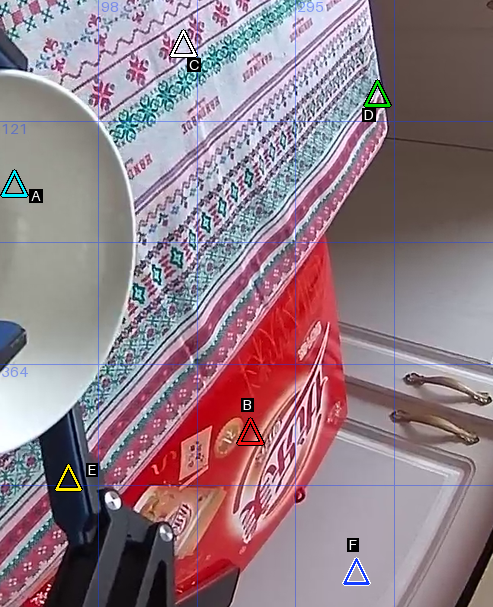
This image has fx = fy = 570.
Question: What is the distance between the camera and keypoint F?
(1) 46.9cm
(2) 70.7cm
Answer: (2)

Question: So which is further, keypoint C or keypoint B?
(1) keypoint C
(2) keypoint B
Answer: (2)

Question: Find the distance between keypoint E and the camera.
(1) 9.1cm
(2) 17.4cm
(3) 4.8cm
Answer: (2)

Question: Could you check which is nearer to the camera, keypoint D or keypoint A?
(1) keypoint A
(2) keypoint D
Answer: (1)

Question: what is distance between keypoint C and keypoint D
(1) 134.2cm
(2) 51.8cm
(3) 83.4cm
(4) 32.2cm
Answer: (4)

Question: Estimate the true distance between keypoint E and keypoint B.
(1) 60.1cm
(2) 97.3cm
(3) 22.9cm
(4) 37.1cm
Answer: (4)

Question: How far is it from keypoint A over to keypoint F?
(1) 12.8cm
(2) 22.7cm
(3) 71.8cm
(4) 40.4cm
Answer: (3)

